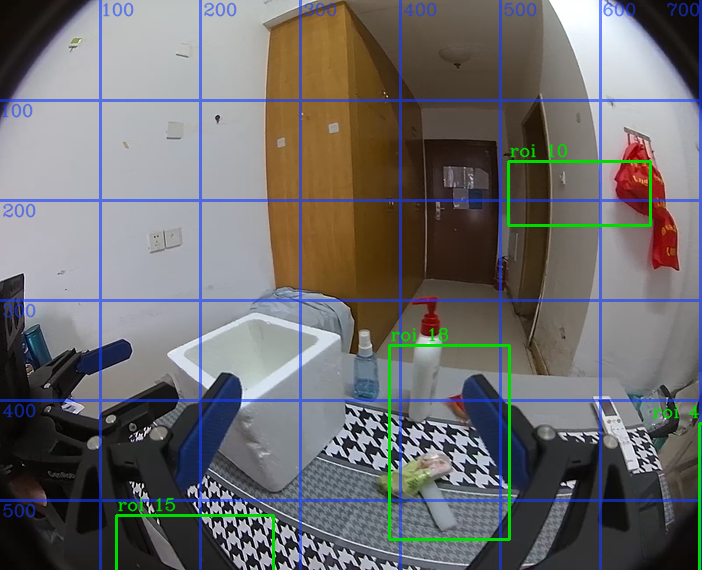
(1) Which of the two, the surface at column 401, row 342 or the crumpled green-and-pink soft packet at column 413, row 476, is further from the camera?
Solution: The surface at column 401, row 342
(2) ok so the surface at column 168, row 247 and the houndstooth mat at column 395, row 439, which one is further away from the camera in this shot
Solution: The surface at column 168, row 247
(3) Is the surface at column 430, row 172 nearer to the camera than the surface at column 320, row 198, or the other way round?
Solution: The surface at column 320, row 198
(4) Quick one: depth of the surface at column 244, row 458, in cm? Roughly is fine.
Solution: 26 cm
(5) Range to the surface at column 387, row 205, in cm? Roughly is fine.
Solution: 191 cm
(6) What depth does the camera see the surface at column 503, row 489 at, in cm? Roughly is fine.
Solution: 24 cm
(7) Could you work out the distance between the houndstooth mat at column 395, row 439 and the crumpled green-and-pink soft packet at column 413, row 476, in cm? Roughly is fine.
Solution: 11 cm
